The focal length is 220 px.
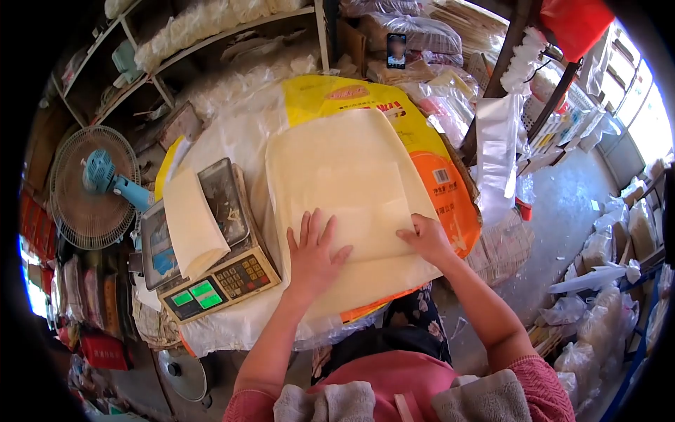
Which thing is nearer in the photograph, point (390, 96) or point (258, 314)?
point (258, 314)

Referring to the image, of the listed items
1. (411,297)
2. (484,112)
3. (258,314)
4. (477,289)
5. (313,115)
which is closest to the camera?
(477,289)

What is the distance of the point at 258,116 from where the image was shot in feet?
2.210

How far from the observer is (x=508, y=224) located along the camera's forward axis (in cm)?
84.3

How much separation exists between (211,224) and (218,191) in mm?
115

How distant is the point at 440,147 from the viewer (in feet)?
1.806

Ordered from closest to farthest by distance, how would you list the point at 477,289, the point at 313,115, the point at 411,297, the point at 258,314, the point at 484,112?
the point at 477,289, the point at 484,112, the point at 258,314, the point at 411,297, the point at 313,115

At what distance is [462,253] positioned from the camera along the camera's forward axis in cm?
49.0

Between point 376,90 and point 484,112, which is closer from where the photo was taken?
point 484,112

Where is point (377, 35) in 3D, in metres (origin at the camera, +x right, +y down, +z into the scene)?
(0.147, -0.711, 0.655)

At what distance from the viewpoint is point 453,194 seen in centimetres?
51.2

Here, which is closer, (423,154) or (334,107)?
(423,154)

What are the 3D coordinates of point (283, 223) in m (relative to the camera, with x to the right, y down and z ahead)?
(-0.119, 0.027, 0.466)

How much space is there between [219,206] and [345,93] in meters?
0.564

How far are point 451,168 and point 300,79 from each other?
2.178 ft

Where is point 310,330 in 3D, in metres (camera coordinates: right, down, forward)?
(-0.060, 0.248, 0.403)

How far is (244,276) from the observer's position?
420 millimetres

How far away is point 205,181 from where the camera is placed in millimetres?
468

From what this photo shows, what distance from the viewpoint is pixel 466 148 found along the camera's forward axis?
0.481 m

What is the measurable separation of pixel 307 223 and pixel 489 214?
388 millimetres

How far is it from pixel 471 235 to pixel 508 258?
60.4cm

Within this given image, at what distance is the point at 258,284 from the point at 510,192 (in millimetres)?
576

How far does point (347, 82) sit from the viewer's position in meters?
0.738
